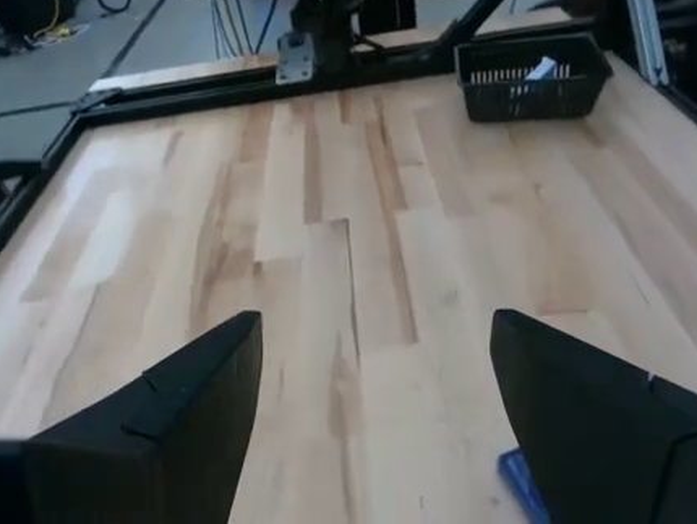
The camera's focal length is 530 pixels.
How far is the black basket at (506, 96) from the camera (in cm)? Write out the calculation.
Physical span ≈ 14.6 cm
Edges: (462, 86), (609, 73)
Span in the image = √((609 - 462)² + (86 - 73)²) = 148 px
Distance from the camera = focal length · physical span / span in the image = 530 · 14.6 / 148 = 52.3 cm
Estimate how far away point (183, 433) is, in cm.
6.4
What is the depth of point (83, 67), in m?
3.448
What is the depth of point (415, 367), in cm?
35.9
